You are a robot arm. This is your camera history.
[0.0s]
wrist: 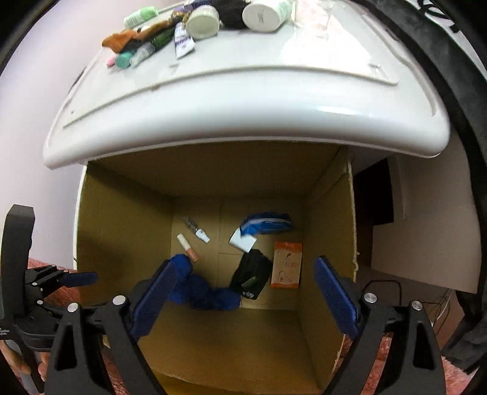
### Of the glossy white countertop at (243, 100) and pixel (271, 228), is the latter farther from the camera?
yes

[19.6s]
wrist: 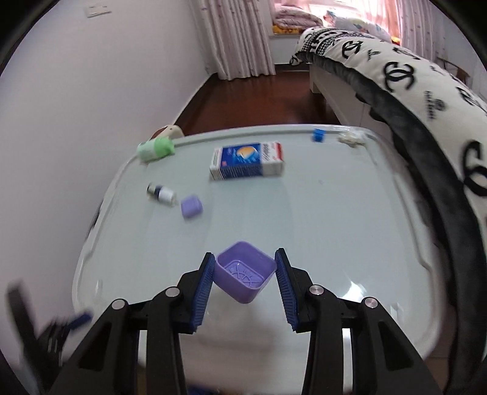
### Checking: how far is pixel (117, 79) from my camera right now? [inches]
Looks like 20.2 in.

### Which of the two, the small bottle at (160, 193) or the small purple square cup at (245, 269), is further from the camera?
That would be the small bottle.

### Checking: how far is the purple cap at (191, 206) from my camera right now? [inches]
It's roughly 11.0 in from the lens.

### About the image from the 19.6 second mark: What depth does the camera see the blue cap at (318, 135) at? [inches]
That's 12.5 in.

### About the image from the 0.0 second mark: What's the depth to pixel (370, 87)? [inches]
About 4.6 in.

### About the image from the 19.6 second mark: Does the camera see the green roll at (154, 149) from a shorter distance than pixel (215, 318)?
no

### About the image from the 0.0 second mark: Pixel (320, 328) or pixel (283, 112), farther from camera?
That would be pixel (320, 328).

